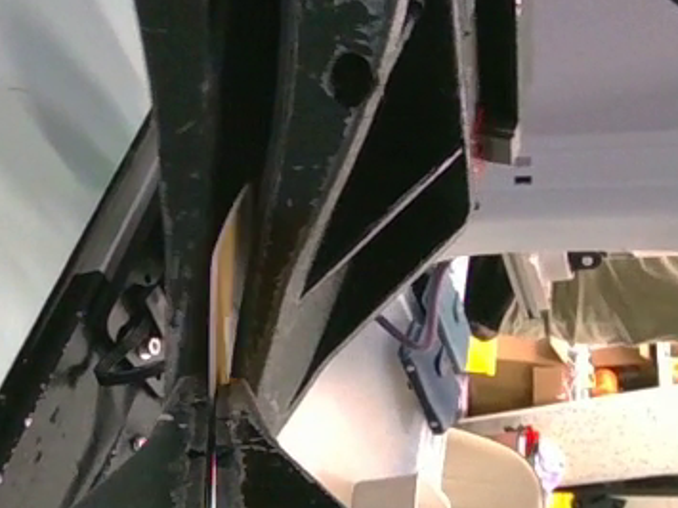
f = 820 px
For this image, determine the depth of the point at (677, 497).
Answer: 406.5 cm
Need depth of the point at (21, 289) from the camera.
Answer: 38.9 cm
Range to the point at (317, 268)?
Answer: 16.3 cm
